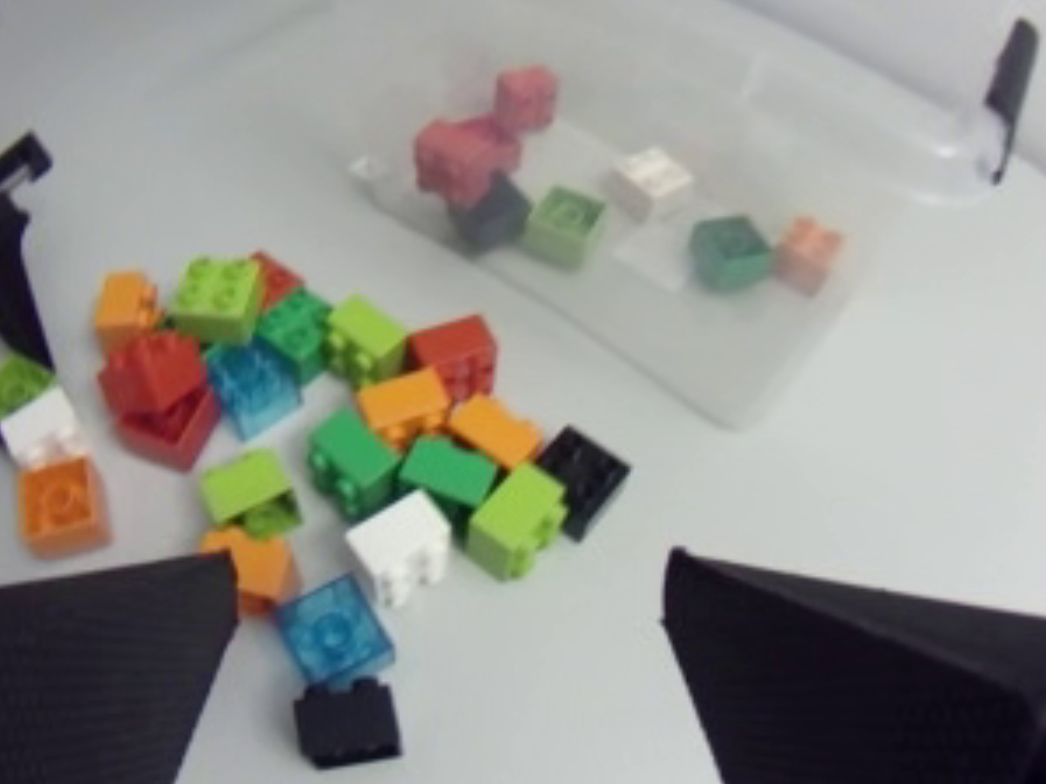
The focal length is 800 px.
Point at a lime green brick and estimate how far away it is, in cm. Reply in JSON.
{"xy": [218, 299], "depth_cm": 31.1}
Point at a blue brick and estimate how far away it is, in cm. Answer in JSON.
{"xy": [334, 635], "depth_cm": 25.7}
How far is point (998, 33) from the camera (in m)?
0.269
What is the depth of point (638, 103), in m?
0.246
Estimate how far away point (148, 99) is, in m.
0.477
